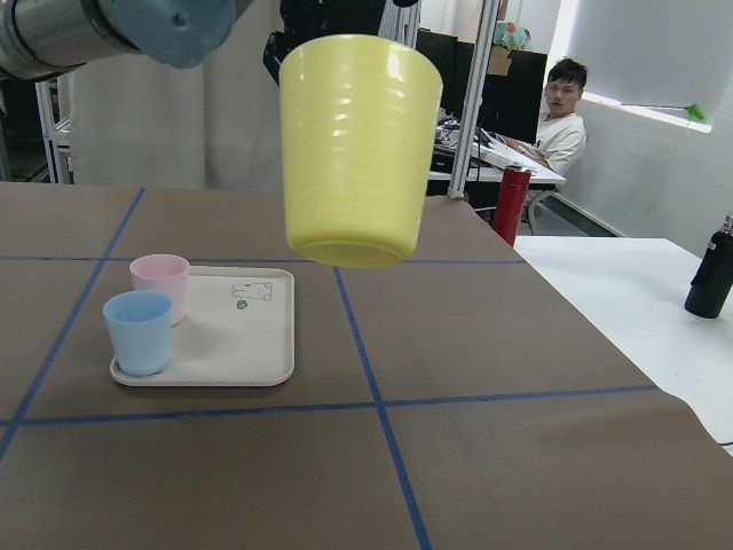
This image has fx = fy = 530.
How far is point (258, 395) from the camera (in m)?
0.638
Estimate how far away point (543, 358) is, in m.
0.774
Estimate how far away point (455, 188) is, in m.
1.407
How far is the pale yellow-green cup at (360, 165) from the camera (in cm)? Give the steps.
Physical span ≈ 11.2 cm
Opposite edges: (360, 36), (360, 266)
Apparent span = 266 - 36 = 230 px
Depth = focal length · physical span / apparent span = 530 · 11.2 / 230 = 25.8 cm
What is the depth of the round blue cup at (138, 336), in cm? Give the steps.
Physical span ≈ 10.4 cm
Opposite edges: (138, 291), (138, 375)
Apparent span = 375 - 291 = 84 px
Depth = focal length · physical span / apparent span = 530 · 10.4 / 84 = 65.6 cm
